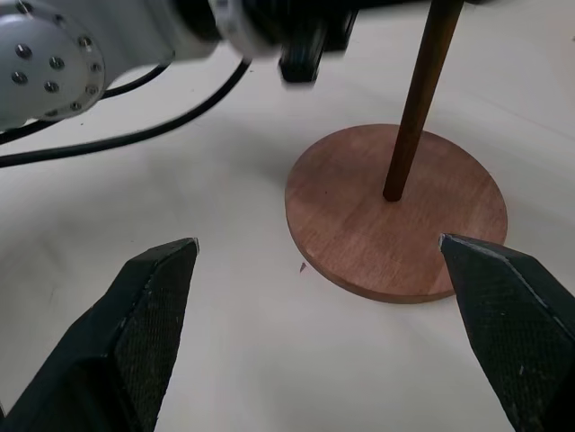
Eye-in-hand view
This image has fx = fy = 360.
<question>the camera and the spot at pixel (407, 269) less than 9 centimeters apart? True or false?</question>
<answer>false</answer>
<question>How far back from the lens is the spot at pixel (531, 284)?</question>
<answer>The spot at pixel (531, 284) appears at a camera distance of 6.7 centimeters.</answer>
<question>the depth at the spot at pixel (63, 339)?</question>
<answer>In this image, the depth of the spot at pixel (63, 339) is roughly 6.0 centimeters.</answer>
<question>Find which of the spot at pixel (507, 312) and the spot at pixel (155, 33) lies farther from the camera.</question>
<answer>Given the spot at pixel (507, 312) and the spot at pixel (155, 33), the farther one from the lens is the spot at pixel (155, 33).</answer>
